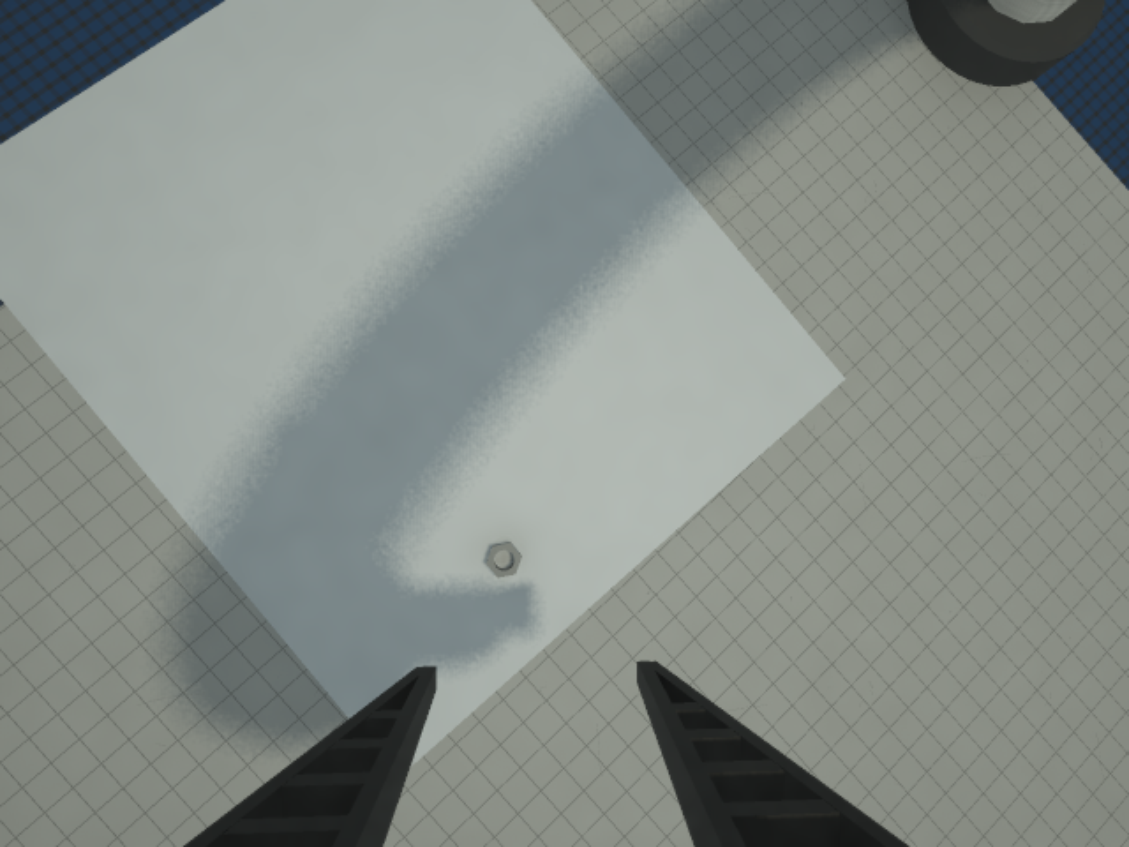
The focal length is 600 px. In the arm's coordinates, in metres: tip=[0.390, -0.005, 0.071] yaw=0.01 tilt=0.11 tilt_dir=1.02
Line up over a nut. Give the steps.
Nut: at (503, 570)
Where the gripper would land: (521, 589)
Gap right in the image ≈ -0.008 m
Gap up in the image ≈ 0.009 m
Image right, in the arm's axes = (cos(yaw), sin(yaw)) = (cos(0.01), sin(0.01)) = (1.000, 0.010)
Image up, in the arm's axes = (-sin(yaw), cos(yaw)) = (-0.010, 1.000)
Move = gap right × image right + gap up × image up = -0.008 × (1.000, 0.010) + 0.009 × (-0.010, 1.000) = (-0.008, 0.009) m
Target = tip + move = (0.390, -0.005) + (-0.008, 0.009) = (0.382, 0.004) m
Distance to move = √((-0.008)² + 0.009²) = 0.012 m
Lined up before moving (within 0.02 m)? 0.012 < 0.02, so yes
